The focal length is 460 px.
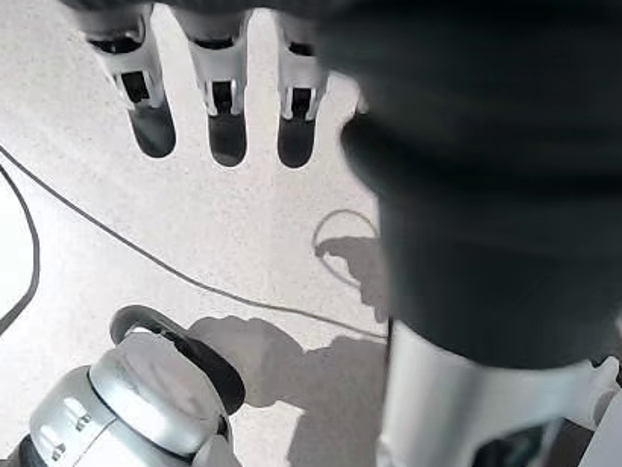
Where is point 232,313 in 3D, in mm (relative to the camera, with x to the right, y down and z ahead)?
(-99, 99, 565)

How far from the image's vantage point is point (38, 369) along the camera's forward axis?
0.473 m

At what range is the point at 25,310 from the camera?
18.92 inches

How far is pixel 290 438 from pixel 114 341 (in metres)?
0.254

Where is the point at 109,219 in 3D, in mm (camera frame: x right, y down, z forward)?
(-240, -18, 528)

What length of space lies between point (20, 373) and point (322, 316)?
0.366 metres

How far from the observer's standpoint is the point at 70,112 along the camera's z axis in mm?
534

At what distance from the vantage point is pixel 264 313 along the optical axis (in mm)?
583

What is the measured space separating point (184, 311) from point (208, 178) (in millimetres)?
167

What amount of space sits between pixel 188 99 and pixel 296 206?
0.187 meters

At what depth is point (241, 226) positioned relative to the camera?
1.879ft

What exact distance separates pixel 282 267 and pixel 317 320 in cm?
8.4

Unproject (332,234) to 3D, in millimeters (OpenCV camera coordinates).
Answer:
(26, 1, 619)

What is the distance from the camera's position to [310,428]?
1.899 ft

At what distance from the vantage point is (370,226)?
0.634 metres

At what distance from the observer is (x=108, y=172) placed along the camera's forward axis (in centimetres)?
53.5

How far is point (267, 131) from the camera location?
60.1 cm

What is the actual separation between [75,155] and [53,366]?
24.6cm
